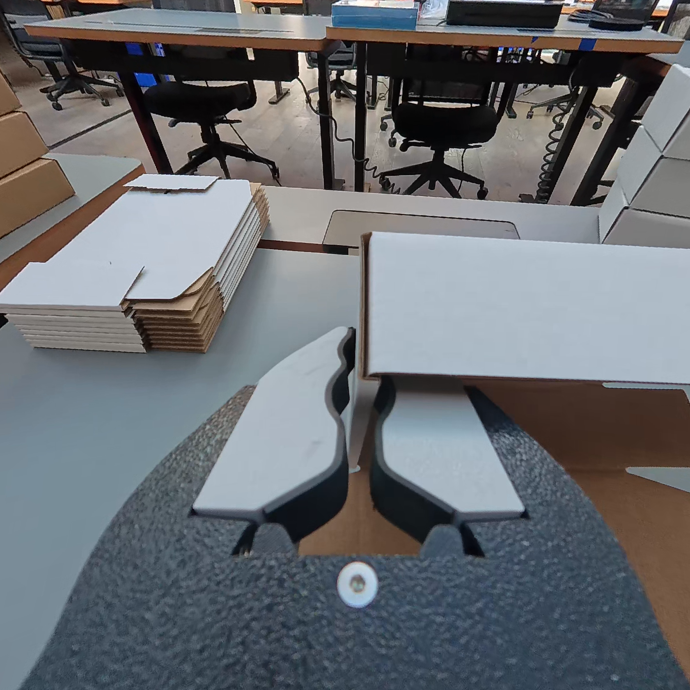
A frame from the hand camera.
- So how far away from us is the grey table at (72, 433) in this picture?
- About 24.9 centimetres.
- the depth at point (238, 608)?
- About 4.6 centimetres.
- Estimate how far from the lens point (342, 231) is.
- About 44.8 centimetres.
